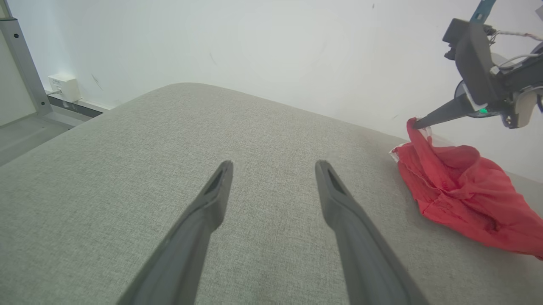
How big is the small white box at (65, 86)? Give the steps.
Actual span ≈ 9.7 cm
Edge pixels: (53, 91), (77, 83)
Apparent span = √((77 − 53)² + (91 − 83)²) = 25 px
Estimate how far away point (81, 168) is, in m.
0.22
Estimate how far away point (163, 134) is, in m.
0.29
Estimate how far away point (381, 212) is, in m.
0.24
